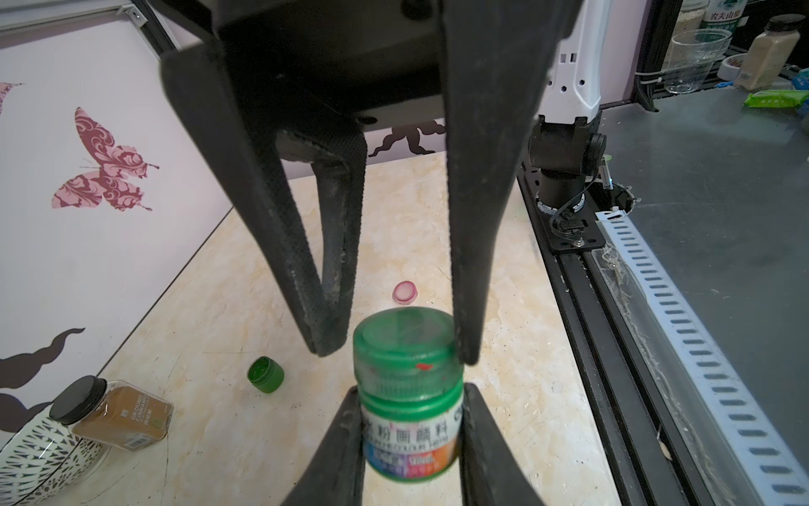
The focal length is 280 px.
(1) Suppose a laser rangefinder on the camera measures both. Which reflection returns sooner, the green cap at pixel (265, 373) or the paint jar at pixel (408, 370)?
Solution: the paint jar
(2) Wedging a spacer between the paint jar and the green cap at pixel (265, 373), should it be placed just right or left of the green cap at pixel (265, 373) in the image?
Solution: right
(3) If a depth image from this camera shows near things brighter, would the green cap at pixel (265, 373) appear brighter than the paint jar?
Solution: no
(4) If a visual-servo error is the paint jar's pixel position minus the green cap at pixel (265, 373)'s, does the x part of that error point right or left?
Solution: right
